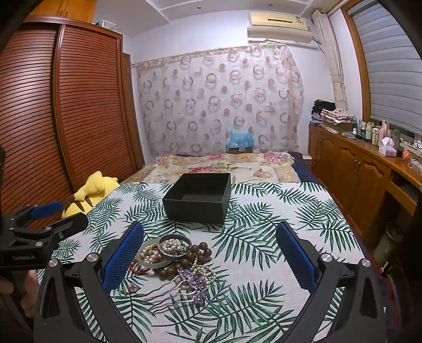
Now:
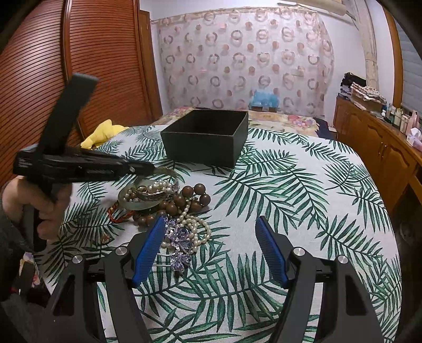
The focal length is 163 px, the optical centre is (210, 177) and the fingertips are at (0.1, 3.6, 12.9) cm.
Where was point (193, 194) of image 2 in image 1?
[199, 250]
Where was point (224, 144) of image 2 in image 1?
[215, 208]
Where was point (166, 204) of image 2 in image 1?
[180, 259]
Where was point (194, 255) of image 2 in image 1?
[207, 291]
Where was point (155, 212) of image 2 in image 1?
[171, 265]
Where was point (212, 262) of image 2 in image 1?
[220, 294]
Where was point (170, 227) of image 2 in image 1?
[187, 275]
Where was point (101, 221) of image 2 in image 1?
[125, 275]
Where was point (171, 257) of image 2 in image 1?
[193, 295]
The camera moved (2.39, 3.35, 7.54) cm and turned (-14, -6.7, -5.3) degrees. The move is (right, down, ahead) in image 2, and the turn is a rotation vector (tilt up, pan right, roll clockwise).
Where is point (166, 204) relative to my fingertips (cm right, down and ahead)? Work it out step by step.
In image 1: (180, 259)
Lens distortion: too large to triangulate
Depth by eye ≈ 18.1 cm
Right of the camera ≈ -5.1 cm
Down from the camera ≈ 3.1 cm
Offset = (right, down, depth) − fingertips = (-5.1, 3.1, 18.1) − (0.1, 3.6, 12.9) = (-5.2, -0.5, 5.2) cm
Between the fingers? no
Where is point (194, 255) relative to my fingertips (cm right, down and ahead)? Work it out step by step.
In image 1: (207, 291)
Lens distortion: too large to triangulate
Depth by eye ≈ 15.2 cm
Right of the camera ≈ -1.6 cm
Down from the camera ≈ 7.8 cm
Offset = (right, down, depth) − fingertips = (-1.6, 7.8, 15.2) − (0.1, 3.6, 12.9) = (-1.7, 4.2, 2.3) cm
Between the fingers? no
